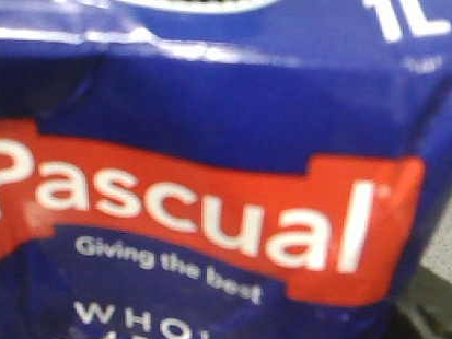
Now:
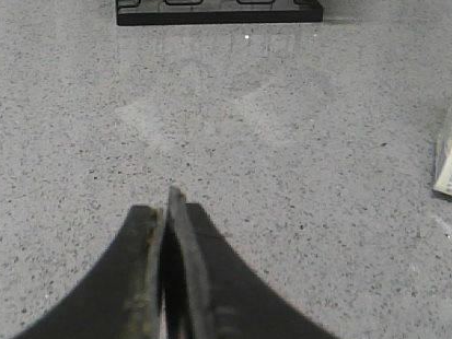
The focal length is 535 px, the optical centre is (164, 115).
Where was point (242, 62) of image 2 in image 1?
hidden
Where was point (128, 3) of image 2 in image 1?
hidden
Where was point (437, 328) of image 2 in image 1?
out of view
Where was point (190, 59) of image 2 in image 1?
hidden
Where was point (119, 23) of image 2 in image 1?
hidden
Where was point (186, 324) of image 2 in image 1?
on the gripper
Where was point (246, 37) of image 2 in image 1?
hidden
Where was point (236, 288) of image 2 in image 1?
on the gripper
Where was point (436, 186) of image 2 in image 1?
out of view
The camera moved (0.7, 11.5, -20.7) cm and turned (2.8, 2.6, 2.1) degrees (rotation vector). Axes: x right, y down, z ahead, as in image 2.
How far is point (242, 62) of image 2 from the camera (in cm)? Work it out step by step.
Match in image 1: hidden, so can't triangulate
Estimated depth ≈ 51.6 cm
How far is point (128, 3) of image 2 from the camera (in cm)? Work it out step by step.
Match in image 1: hidden, so can't triangulate
Estimated depth ≈ 62.1 cm
